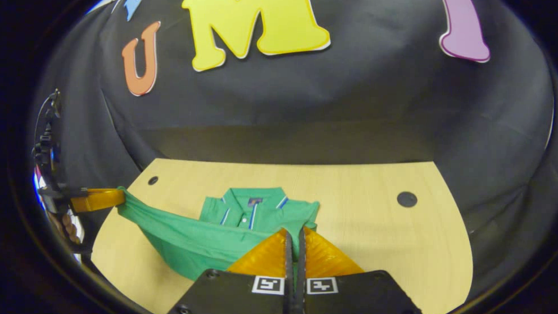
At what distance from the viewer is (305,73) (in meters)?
0.316

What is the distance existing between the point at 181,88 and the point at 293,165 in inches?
16.60

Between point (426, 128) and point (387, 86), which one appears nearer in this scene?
point (387, 86)

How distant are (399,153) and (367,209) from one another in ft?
0.647

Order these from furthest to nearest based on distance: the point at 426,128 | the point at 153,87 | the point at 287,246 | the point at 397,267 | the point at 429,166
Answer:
the point at 153,87 → the point at 429,166 → the point at 426,128 → the point at 397,267 → the point at 287,246

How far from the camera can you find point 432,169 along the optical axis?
39.2 cm

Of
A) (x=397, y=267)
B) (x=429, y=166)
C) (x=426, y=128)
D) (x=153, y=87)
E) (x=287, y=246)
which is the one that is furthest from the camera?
(x=153, y=87)

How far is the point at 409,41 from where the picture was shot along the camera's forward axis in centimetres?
18.9

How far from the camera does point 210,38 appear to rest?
31.6cm

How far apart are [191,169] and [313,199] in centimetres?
45.1

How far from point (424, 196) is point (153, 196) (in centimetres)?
81.5

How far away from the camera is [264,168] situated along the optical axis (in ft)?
1.812

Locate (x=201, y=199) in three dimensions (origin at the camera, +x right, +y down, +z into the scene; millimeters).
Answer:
(-225, 140, 477)

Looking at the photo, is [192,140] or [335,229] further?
[192,140]

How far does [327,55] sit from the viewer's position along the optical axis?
0.908 ft

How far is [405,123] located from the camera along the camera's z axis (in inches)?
12.93

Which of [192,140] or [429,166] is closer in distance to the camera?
[429,166]

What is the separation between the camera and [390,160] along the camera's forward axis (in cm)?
44.0

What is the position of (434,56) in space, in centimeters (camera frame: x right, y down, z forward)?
(27.5, -20.7, 18.4)

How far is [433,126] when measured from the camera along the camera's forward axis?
0.306m

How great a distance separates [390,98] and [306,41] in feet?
0.682

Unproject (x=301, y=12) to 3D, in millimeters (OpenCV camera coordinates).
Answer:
(31, -299, 229)

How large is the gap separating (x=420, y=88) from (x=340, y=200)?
0.334 metres
